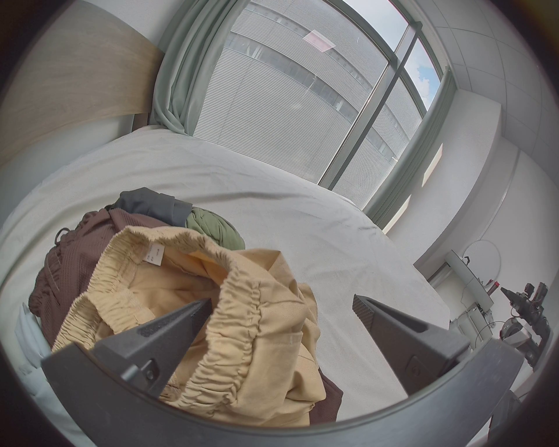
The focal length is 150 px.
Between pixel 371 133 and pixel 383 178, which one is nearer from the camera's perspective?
pixel 371 133

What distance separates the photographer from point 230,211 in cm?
38.6

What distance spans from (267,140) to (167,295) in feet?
4.14

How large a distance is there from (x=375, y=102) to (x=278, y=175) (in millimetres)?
1241

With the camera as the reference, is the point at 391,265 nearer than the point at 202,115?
Yes

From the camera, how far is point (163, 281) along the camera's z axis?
135 mm

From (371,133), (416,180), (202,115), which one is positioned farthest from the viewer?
(416,180)

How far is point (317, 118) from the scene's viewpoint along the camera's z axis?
1.13m

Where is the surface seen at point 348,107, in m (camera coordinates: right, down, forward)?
(0.652, -1.094, 1.124)

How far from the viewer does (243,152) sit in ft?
3.74

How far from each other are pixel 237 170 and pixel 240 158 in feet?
0.88

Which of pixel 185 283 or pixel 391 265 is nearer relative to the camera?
pixel 185 283

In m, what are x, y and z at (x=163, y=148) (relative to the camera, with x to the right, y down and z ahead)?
(-0.487, -0.317, 0.498)

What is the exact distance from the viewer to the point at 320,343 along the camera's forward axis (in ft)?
0.69

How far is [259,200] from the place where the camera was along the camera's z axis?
1.682 ft

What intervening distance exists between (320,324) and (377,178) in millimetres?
1929

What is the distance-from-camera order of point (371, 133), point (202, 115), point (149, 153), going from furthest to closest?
point (371, 133) > point (202, 115) > point (149, 153)

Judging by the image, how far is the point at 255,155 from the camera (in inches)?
46.53

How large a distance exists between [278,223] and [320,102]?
1237 mm

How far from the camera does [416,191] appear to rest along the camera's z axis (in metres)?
1.57

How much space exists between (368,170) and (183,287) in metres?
1.88

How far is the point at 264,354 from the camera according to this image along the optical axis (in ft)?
0.23

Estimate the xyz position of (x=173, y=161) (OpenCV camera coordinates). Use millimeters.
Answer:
(-378, -220, 447)
